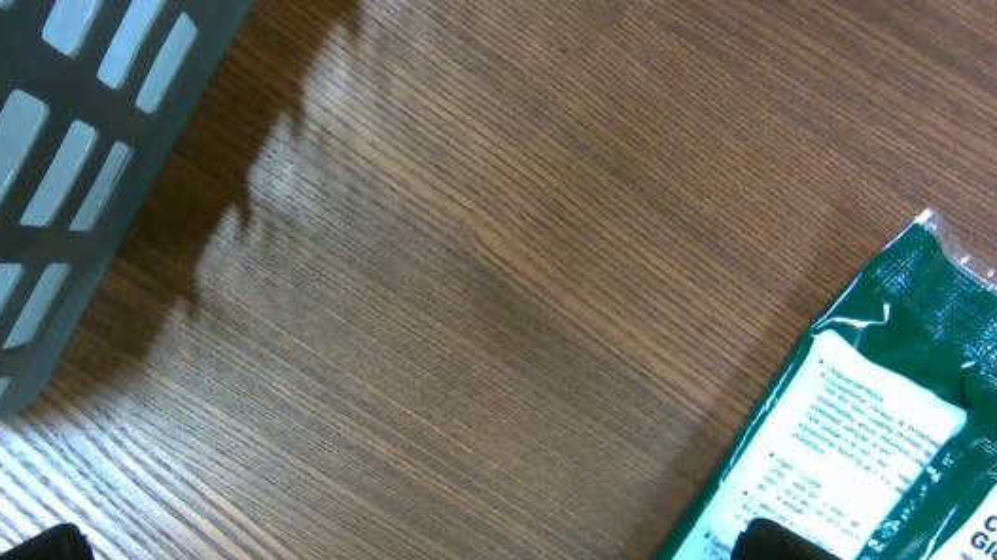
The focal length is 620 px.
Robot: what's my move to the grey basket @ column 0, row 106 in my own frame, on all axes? 8.4 centimetres left, 6.1 centimetres up and 6.2 centimetres forward, gripper frame.
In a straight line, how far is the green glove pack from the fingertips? It measures 17.8 centimetres.
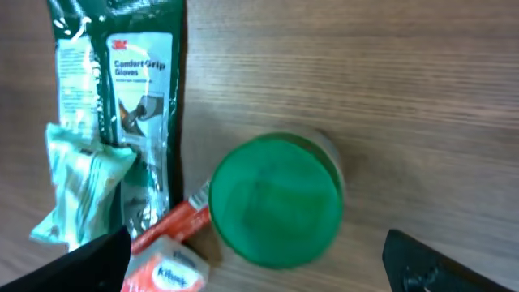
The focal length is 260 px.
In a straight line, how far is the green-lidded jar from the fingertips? It measures 3.3 centimetres.
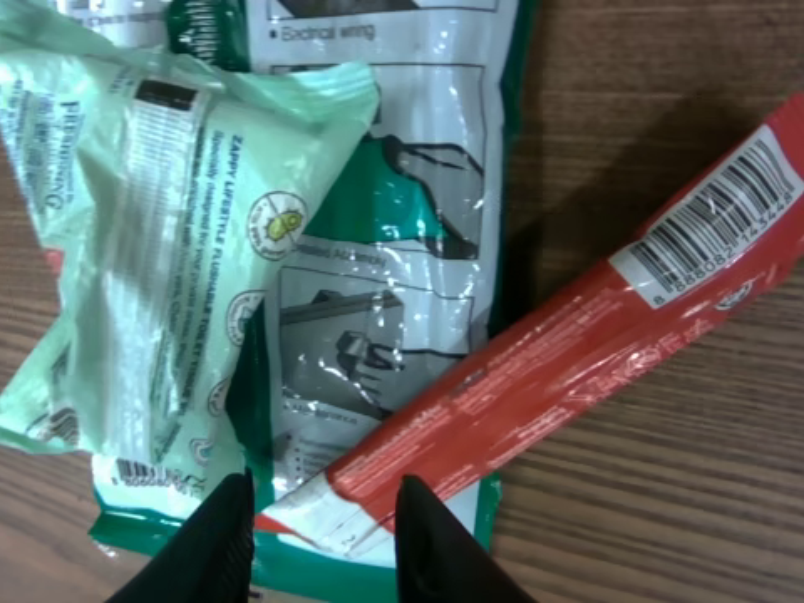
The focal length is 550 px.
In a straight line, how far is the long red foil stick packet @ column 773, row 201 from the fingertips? It measures 9.5 centimetres.
